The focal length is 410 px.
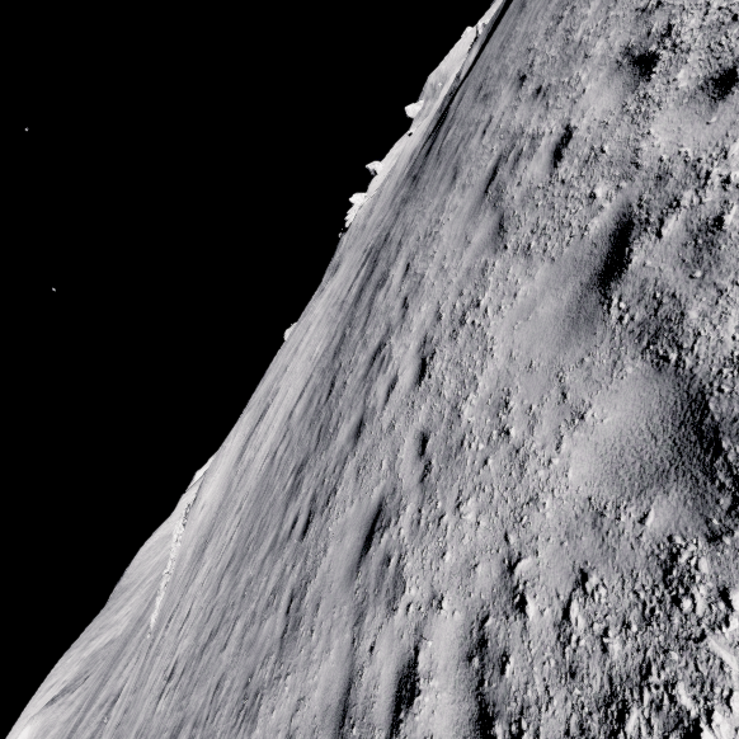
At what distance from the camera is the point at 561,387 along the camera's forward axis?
3.16 m

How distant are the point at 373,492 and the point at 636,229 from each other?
14.1ft

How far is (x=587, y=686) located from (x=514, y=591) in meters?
0.69

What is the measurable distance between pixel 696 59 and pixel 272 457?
51.5 ft

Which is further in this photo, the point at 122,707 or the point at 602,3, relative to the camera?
the point at 122,707

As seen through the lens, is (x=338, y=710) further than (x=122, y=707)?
No

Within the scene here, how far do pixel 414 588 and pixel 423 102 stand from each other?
9142cm

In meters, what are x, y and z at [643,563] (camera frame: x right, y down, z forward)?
(1.43, 1.00, 2.10)

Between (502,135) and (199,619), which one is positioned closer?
(502,135)

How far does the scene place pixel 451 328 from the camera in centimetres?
559

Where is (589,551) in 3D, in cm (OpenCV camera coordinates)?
(131, 108, 240)

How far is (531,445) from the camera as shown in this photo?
3.22 metres

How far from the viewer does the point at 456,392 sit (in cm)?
469

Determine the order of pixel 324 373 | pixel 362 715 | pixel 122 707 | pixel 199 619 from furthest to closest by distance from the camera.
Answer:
pixel 122 707
pixel 199 619
pixel 324 373
pixel 362 715

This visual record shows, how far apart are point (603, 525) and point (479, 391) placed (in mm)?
1999

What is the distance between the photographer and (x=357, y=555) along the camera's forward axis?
17.4 ft

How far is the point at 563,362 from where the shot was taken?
128 inches

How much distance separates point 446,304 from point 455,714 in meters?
4.75

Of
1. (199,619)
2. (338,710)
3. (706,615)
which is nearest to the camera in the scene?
(706,615)

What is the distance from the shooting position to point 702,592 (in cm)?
182

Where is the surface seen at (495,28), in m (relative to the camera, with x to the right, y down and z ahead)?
(4.41, -11.87, 13.72)

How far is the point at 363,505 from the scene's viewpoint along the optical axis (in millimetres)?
5798

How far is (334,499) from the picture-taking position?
709 centimetres
